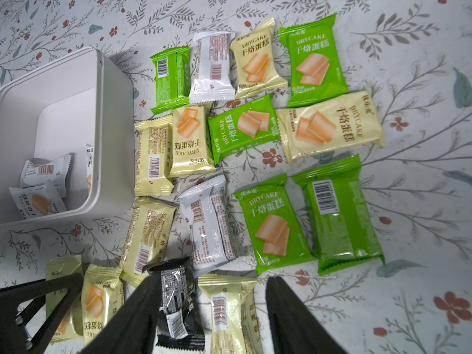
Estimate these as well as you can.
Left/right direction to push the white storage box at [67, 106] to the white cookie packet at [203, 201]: right.
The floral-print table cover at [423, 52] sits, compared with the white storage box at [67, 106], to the right in the photo.
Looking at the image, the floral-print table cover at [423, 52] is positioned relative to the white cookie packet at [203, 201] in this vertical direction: up.
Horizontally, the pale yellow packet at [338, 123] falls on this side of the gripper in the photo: right
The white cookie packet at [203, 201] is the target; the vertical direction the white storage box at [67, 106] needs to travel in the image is down.
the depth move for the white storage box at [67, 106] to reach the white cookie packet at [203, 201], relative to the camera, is closer
